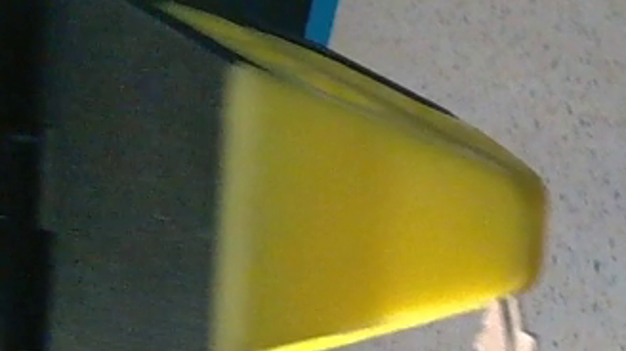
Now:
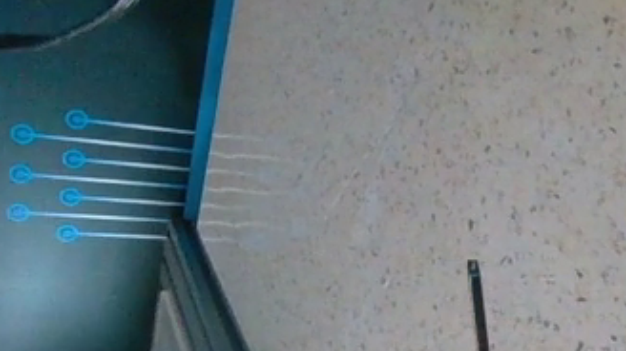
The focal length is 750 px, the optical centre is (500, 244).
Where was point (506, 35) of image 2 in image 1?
out of view
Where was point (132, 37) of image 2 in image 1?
hidden
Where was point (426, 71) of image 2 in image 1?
[548, 123]
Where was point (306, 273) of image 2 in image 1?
hidden
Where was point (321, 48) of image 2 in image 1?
hidden
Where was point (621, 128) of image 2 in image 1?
out of view
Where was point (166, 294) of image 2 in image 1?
hidden
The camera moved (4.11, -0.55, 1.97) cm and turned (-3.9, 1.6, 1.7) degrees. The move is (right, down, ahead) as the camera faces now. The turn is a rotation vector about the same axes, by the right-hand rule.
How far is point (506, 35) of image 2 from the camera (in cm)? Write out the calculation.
Match in image 1: out of view, so can't triangulate
Estimated depth ≈ 26.3 cm
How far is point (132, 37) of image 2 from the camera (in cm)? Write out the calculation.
Match in image 1: hidden, so can't triangulate
Estimated depth ≈ 63.0 cm
